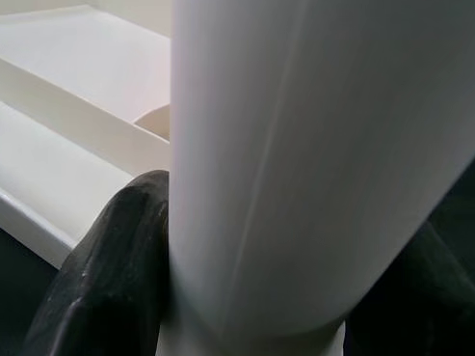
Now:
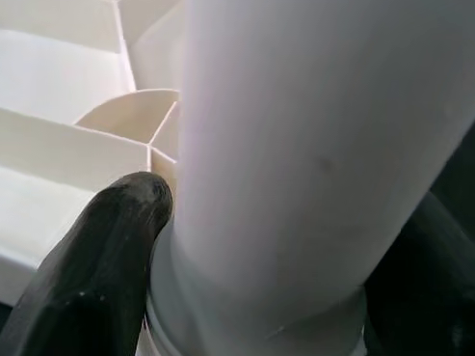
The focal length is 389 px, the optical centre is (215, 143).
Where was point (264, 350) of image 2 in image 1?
out of view
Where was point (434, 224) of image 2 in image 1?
on the gripper
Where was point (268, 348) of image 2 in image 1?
out of view
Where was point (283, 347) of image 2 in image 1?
out of view
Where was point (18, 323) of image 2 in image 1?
on the gripper
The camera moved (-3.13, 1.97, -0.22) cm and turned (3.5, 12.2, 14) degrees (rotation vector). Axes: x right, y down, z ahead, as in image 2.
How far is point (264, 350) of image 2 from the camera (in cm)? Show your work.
In image 1: out of view, so can't triangulate
Depth ≈ 6.2 cm
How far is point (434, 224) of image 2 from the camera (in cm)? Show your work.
In image 1: it moves with the camera, so can't triangulate
Depth ≈ 6.2 cm
